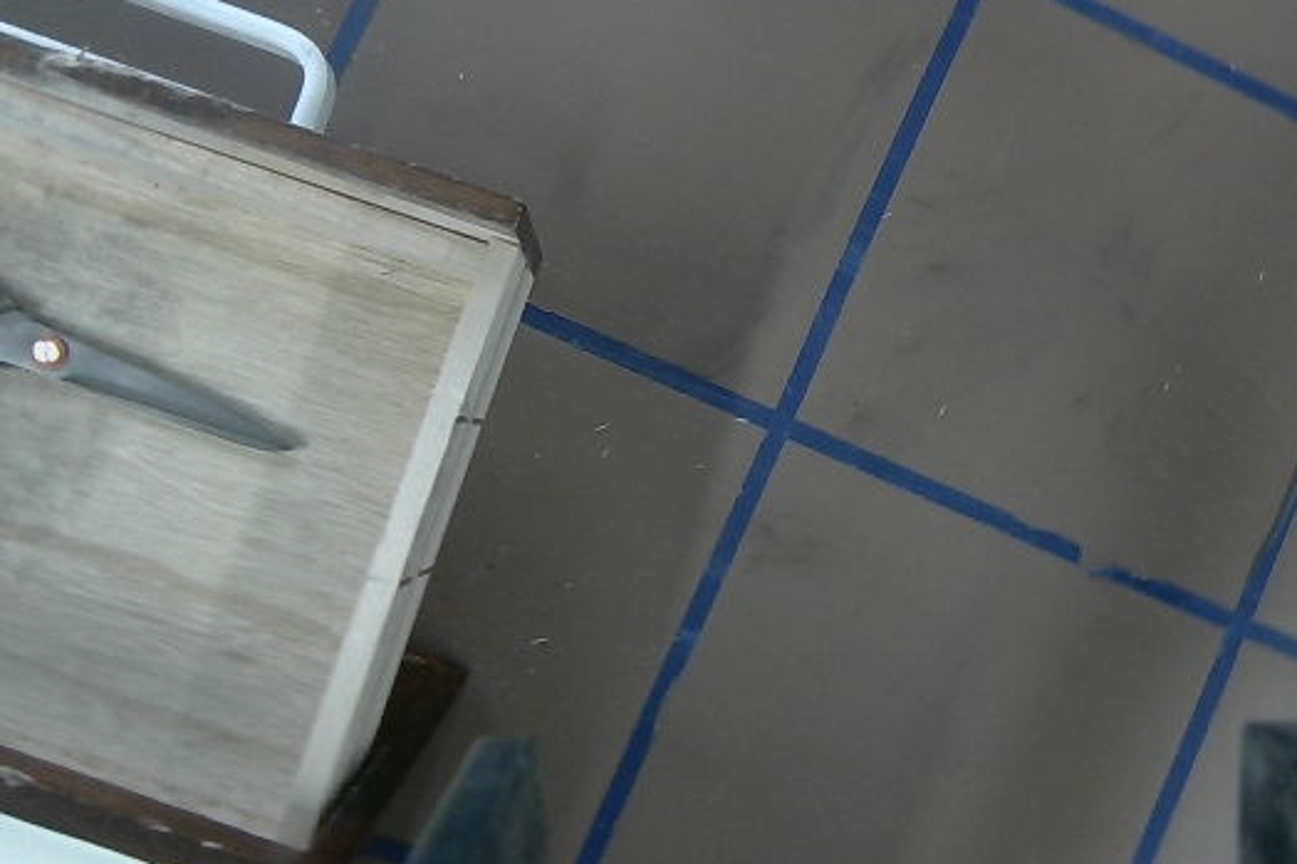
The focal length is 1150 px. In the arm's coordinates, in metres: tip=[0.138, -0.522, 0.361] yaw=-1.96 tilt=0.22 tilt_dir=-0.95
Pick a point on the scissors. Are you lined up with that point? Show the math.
Scissors: at (40, 350)
Going straight down, the gripper lands at: (741, 535)
Gap right in the image ≈ -0.230 m
Gap up in the image ≈ 0.076 m
Image right, in the arm's axes = (cos(yaw), sin(yaw)) = (cos(-1.96), sin(-1.96)) = (-0.379, -0.925)
Image up, in the arm's axes = (-sin(yaw), cos(yaw)) = (0.925, -0.379)
Move = gap right · image right + gap up · image up = -0.230 · (-0.379, -0.925) + 0.076 · (0.925, -0.379) = (0.157, 0.184) m
Goal = tip + move = (0.138, -0.522) + (0.157, 0.184) = (0.295, -0.338) m
Length of the move = √(0.157² + 0.184²) = 0.242 m
Lined up (within 0.02 m)? 0.242 ≥ 0.02, so no
